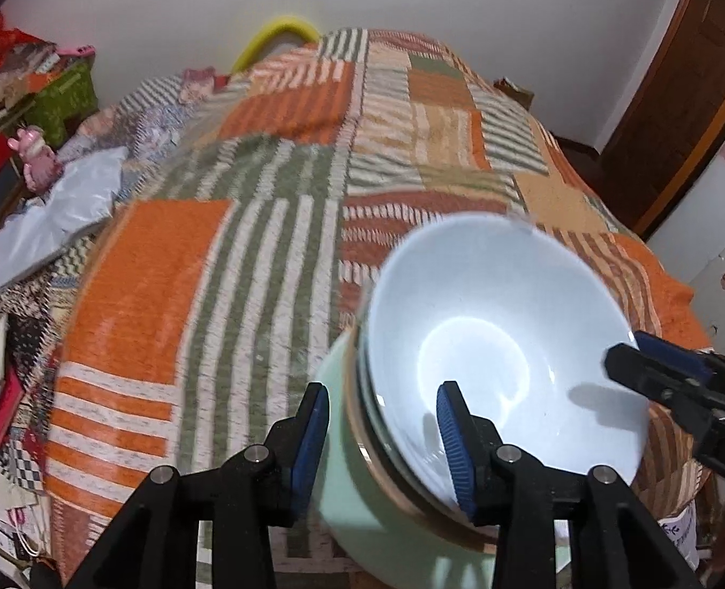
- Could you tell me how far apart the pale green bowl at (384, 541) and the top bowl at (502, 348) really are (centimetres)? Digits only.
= 11.3
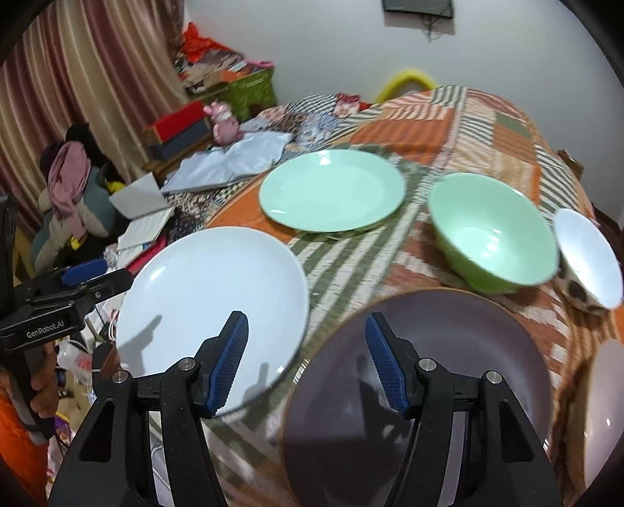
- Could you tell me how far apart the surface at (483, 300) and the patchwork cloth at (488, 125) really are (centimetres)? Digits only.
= 49.3
